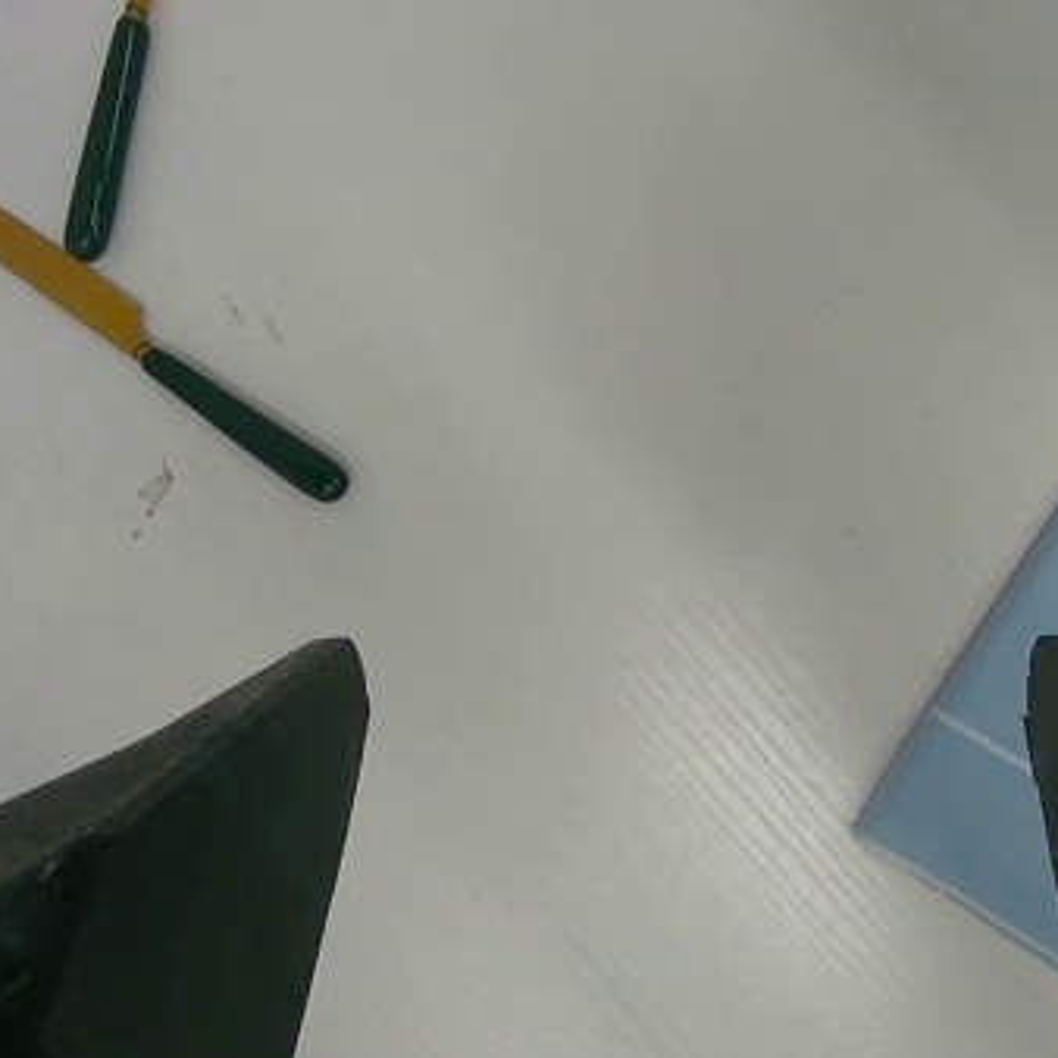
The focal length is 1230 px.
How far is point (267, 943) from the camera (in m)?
0.113
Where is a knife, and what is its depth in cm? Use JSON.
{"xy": [86, 295], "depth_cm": 41.4}
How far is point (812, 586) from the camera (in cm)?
39.1
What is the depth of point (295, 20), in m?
0.406
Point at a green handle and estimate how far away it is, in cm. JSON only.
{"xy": [255, 430], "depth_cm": 40.4}
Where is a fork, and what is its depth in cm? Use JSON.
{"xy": [101, 164], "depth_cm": 40.7}
